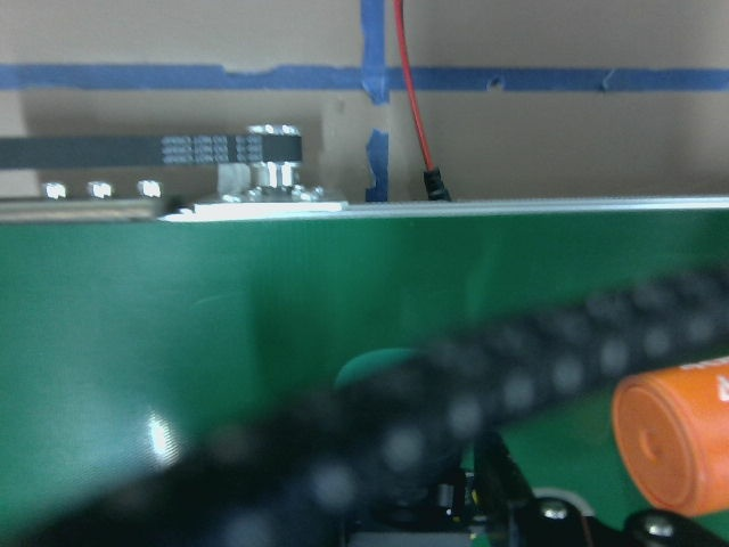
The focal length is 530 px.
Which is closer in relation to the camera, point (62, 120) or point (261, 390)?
point (261, 390)

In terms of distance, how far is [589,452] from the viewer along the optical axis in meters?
0.194

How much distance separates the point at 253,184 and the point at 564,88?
144 mm

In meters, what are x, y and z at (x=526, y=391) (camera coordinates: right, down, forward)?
(0.043, 0.031, 0.143)

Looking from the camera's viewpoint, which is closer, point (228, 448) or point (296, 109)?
point (228, 448)

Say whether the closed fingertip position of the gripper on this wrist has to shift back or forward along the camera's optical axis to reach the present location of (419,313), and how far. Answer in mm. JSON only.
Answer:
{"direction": "forward", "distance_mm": 19}

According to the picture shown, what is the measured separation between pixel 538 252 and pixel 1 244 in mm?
168

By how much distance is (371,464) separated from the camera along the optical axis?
13.1 centimetres

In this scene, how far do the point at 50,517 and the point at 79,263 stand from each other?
72 millimetres

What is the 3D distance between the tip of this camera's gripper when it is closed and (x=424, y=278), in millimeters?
59

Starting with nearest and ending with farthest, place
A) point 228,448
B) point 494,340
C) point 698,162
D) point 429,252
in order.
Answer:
point 228,448
point 494,340
point 429,252
point 698,162

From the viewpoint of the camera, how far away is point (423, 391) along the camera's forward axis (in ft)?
0.452

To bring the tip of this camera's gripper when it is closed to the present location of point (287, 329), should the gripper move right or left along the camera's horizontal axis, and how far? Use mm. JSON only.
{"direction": "left", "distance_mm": 39}

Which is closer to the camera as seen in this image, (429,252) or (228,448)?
(228,448)

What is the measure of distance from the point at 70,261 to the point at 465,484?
135 mm

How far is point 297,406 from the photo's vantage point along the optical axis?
0.462 feet

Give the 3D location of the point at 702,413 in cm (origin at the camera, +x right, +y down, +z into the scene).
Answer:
(9.9, 4.1, 15.6)

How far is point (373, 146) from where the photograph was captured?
0.231 metres

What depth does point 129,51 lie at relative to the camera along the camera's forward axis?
0.212 metres

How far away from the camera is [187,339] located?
171mm

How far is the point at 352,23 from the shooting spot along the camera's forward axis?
8.61 inches

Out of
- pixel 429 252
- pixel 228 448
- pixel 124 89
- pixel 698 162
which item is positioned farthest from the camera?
pixel 698 162

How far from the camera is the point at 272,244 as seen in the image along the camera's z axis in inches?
6.56

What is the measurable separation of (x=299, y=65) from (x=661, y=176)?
0.175 m

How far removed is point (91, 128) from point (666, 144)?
0.255 meters

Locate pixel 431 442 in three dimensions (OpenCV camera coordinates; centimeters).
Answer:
(1.6, 4.2, 13.4)

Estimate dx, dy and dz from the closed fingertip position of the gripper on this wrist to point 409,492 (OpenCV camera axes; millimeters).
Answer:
(-1, 2, -15)
